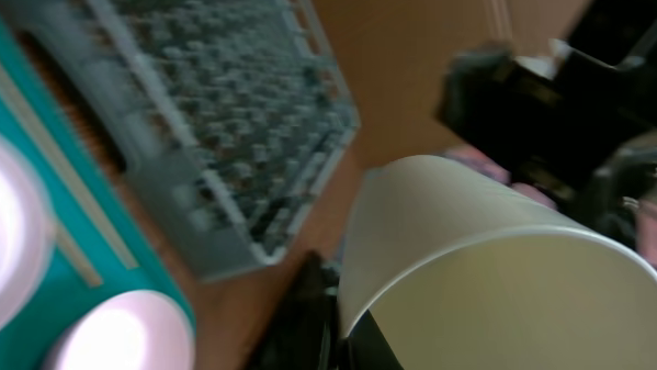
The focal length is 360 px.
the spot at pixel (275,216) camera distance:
52.7 cm
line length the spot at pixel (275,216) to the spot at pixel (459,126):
33.9 cm
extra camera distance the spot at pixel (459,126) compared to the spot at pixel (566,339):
13.8 cm
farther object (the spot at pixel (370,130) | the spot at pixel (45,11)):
the spot at pixel (370,130)
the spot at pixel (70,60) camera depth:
33.1 cm
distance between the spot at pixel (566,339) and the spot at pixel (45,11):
42.8 cm
